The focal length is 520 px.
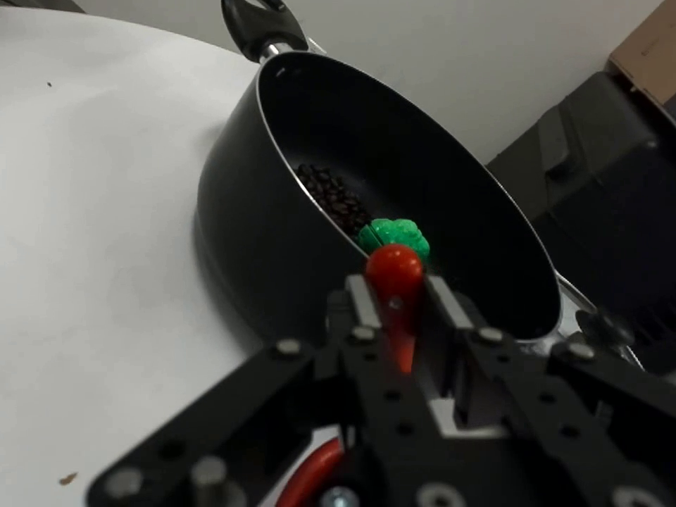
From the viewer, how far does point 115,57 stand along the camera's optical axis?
391mm

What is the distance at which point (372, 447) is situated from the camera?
0.088 meters

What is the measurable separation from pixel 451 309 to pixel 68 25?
382mm

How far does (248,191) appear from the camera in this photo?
26.8cm

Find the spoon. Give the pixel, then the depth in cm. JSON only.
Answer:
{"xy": [394, 270], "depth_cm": 16.0}

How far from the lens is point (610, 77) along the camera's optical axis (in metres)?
1.094

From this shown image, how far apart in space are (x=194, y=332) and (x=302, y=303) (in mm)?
62

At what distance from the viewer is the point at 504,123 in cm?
122.4

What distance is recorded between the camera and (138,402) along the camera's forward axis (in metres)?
0.231

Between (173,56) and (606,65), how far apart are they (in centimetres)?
101.2

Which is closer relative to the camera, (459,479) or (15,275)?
(459,479)

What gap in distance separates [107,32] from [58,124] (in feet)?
0.464

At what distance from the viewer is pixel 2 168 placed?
26.5 cm

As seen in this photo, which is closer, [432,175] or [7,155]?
[7,155]

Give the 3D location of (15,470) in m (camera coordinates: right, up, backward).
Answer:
(-0.121, -0.082, -0.185)

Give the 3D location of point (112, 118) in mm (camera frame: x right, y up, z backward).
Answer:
(-155, 93, -344)

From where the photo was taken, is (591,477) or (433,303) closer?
(591,477)

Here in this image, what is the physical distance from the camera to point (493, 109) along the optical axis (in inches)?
47.12
